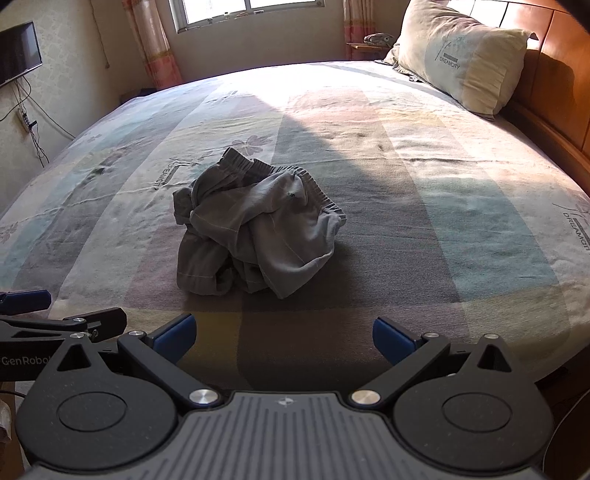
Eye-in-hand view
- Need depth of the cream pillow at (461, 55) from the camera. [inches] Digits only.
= 21.4
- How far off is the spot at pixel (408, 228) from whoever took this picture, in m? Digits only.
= 0.339
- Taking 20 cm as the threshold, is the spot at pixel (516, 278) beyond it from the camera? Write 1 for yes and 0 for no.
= 1
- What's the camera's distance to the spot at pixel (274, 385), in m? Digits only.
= 0.242
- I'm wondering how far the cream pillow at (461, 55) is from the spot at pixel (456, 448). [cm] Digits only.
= 96.4
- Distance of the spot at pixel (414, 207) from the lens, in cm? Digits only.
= 36.2
